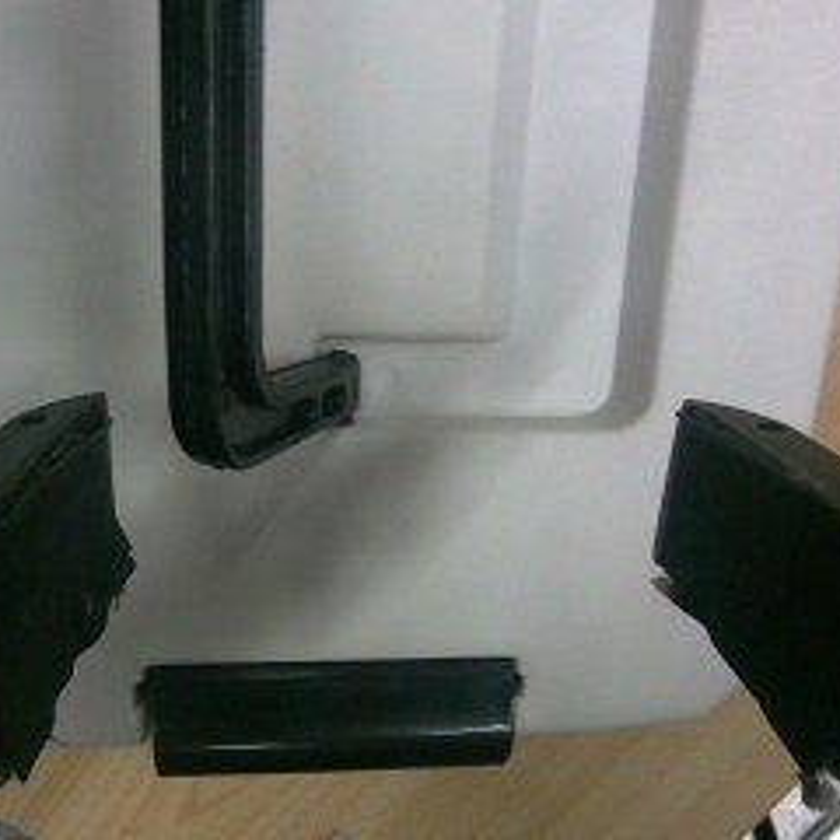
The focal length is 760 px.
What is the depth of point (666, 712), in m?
0.15
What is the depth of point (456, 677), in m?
0.14
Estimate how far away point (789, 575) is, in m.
0.08
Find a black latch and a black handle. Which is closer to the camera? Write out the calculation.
Black latch: at (330, 715), depth ≈ 14.0 cm
Black handle: at (225, 264), depth ≈ 8.5 cm
Comparison: 8.5 < 14.0
Closer: black handle
